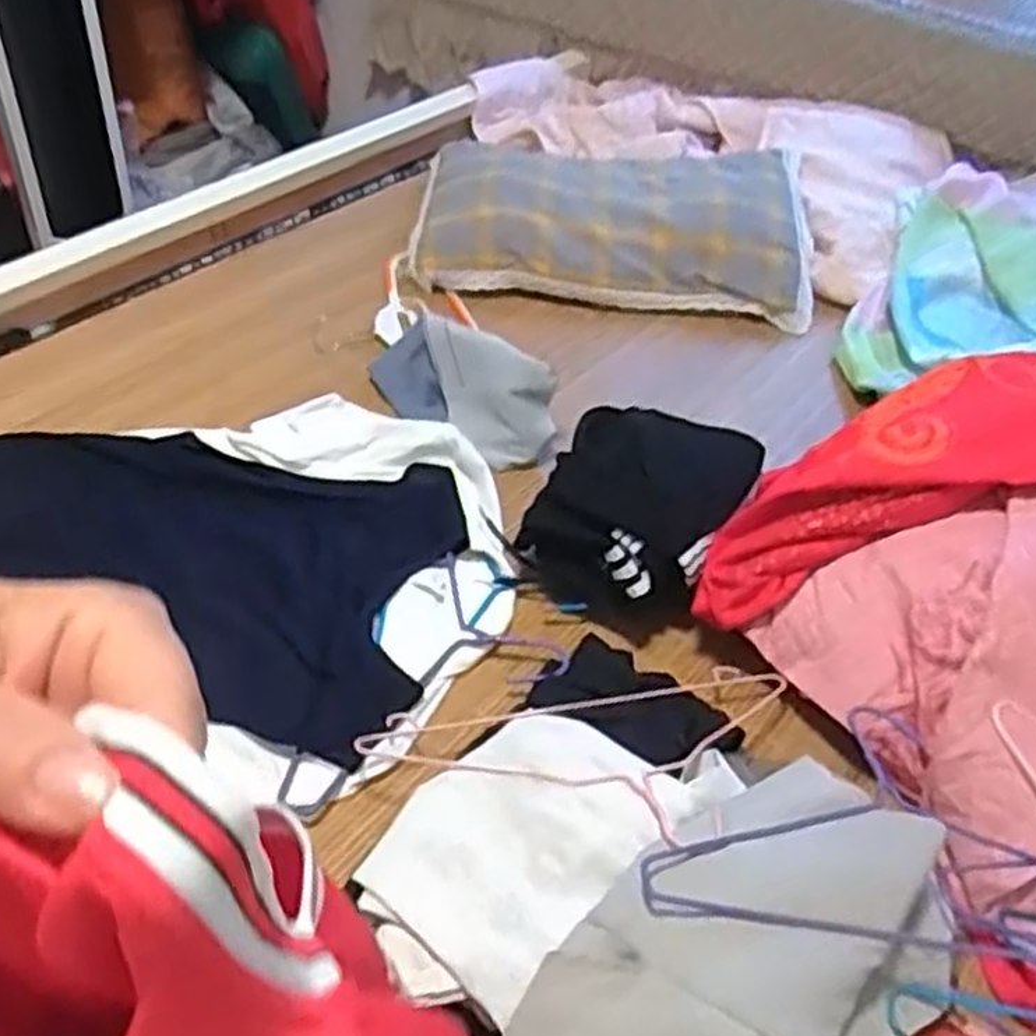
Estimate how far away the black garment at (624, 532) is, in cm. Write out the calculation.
Edges: (678, 417), (572, 609)
Actual size ≈ 21.3 cm
Size in pixels = √((678 − 572)² + (609 − 417)²) = 219 px
Focal length ≈ 990 px
Distance = focal length × actual size ÷ size in pixels = 990 × 21.3 ÷ 219 = 96.3 cm
